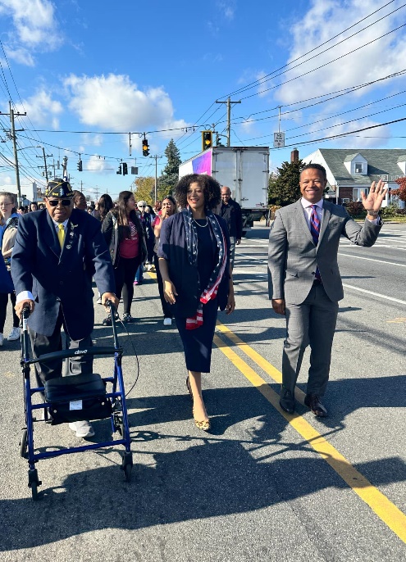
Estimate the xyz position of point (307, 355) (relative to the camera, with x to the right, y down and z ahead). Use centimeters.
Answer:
(126, 90, 557)

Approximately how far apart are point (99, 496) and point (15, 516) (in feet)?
1.57

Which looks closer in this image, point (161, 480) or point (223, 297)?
point (161, 480)

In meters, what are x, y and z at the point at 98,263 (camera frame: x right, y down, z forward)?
(-0.79, -0.13, 3.50)

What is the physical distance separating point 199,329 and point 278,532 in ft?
5.66

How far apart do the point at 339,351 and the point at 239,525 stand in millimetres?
3528

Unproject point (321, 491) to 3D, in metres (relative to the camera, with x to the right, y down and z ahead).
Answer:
(0.73, 1.30, 2.85)

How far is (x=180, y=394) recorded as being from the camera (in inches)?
174

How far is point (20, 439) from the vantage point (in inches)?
141

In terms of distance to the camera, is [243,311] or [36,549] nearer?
[36,549]

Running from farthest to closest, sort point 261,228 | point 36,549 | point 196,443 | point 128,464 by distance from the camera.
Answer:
point 261,228
point 196,443
point 128,464
point 36,549

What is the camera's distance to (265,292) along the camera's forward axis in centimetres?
988

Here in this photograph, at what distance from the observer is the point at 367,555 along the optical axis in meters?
2.31

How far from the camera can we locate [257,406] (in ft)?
13.4

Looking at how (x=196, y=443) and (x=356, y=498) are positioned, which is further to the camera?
(x=196, y=443)

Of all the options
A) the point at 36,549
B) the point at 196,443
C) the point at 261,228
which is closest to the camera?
the point at 36,549

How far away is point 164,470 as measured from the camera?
3123 millimetres

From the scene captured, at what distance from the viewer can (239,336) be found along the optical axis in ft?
21.3

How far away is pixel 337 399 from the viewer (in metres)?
4.24

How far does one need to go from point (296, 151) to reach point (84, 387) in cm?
5282

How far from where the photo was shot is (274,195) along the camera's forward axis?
156 feet

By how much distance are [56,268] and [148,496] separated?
1703mm

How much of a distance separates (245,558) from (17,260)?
7.83ft
